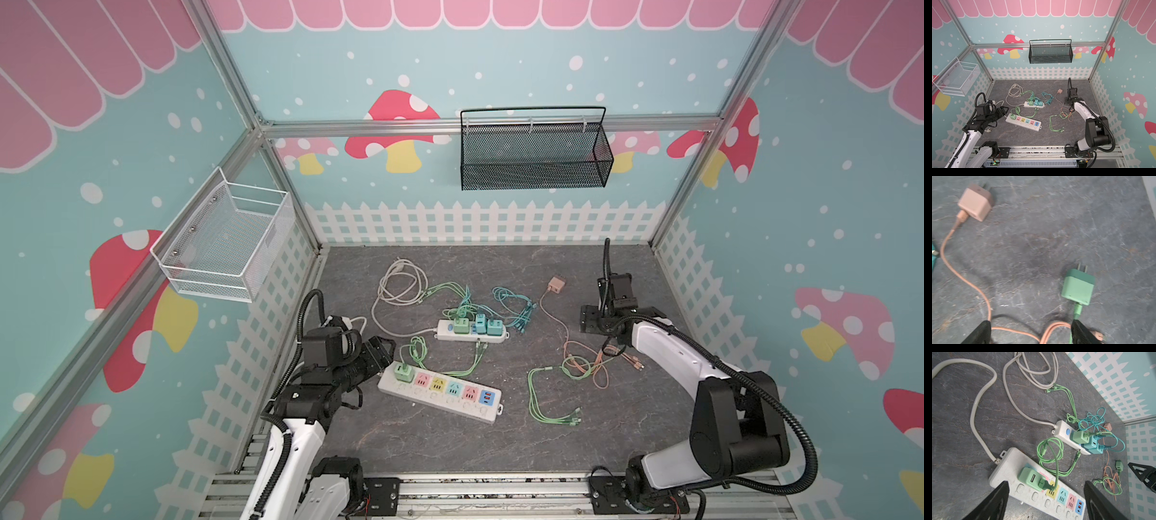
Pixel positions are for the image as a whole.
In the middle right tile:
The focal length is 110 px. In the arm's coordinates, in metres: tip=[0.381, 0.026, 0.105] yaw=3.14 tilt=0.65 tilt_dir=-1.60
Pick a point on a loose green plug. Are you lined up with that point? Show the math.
Loose green plug: pixel (1077, 286)
Where the gripper would land, going straight down: (1029, 308)
Gap right in the picture ~ 0.077 m
Gap up in the picture ~ 0.035 m
Picture right, in the arm's axes = (cos(yaw), sin(yaw)) = (cos(3.14), sin(3.14)) = (-1.000, 0.002)
Picture up, in the arm's axes = (-sin(yaw), cos(yaw)) = (-0.002, -1.000)
Move = gap right * picture right + gap up * picture up = 0.077 * (-1.000, 0.002) + 0.035 * (-0.002, -1.000) = (-0.077, -0.035) m
Goal = tip + move = (0.381, 0.026) + (-0.077, -0.035) = (0.304, -0.009) m
Length of the move = sqrt((-0.077)**2 + (-0.035)**2) = 0.085 m
Lined up (within 0.02 m)? 0.085 >= 0.02, so no
